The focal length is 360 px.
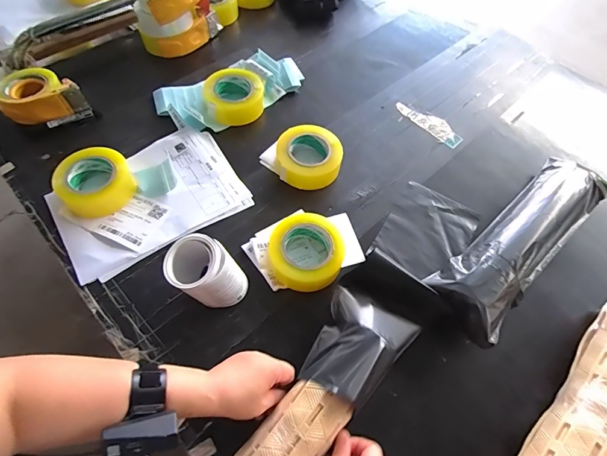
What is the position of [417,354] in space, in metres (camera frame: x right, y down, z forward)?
(0.174, 0.194, 0.559)

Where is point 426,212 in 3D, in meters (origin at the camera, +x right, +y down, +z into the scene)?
(0.234, -0.029, 0.693)

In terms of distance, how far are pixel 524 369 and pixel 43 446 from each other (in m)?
0.61

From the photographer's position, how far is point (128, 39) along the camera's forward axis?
3.137 feet

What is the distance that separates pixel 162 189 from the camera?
27.42 inches

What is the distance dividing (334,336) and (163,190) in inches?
16.69

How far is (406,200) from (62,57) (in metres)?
0.90

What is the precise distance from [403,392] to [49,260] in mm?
1797

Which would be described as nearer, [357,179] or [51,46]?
[357,179]

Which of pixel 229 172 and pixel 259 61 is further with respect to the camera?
pixel 259 61

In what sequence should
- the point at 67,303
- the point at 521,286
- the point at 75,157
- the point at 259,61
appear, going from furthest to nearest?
the point at 67,303, the point at 259,61, the point at 75,157, the point at 521,286

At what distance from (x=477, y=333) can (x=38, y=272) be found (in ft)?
6.22

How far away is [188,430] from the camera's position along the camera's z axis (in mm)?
501

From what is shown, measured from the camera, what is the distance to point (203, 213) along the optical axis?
66.3 centimetres

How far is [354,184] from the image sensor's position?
711 millimetres

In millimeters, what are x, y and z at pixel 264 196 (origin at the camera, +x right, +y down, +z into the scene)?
(-74, -60, 697)

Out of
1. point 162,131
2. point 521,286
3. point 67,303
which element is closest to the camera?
point 521,286

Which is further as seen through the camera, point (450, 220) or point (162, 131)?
point (162, 131)

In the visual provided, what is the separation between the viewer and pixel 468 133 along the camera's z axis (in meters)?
0.80

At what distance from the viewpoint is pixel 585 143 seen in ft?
2.63

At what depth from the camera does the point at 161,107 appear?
781mm

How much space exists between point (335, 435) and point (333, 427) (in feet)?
0.04

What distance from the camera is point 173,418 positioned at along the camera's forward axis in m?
0.37
